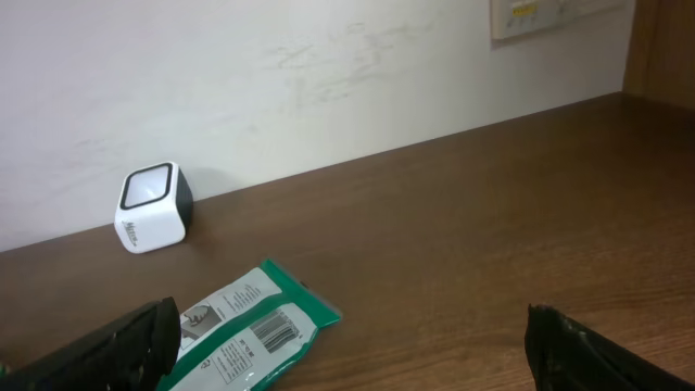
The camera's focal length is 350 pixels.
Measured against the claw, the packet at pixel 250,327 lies left.
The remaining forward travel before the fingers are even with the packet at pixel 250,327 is 16.3 centimeters.
